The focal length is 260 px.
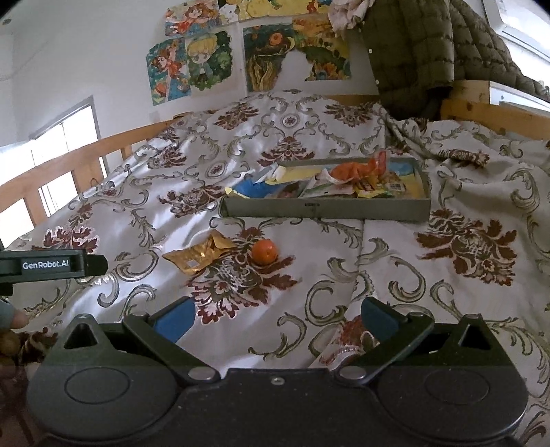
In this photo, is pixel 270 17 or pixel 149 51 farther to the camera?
pixel 149 51

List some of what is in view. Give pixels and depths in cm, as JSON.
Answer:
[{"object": "shallow grey tray", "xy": [323, 208], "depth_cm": 39.6}, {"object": "shiny white bedspread", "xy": [241, 165], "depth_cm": 69.7}, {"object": "dark green quilted jacket", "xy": [423, 52], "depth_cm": 57.1}, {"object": "small round orange snack", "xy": [264, 251], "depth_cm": 33.5}, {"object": "crumpled gold packet", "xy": [201, 253], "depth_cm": 34.4}]

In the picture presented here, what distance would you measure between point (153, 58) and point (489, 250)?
164.5 centimetres

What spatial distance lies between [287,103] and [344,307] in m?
0.810

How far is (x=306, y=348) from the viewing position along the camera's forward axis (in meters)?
0.208

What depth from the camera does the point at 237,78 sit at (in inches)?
44.68

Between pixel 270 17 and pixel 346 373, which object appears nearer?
pixel 346 373

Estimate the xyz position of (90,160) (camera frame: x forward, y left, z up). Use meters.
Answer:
(0.595, 0.563, 0.230)

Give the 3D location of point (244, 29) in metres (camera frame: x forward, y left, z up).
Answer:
(0.991, 0.170, 1.066)

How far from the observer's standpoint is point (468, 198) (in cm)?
33.1

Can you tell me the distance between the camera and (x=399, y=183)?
1.298 feet

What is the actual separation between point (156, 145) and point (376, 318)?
0.926m

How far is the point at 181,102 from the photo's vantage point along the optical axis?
1.208m

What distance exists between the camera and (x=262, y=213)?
1.455 feet

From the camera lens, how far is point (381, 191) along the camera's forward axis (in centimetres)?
36.9

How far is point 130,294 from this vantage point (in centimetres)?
26.0

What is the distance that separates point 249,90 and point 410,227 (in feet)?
3.803

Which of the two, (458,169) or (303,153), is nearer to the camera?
(458,169)
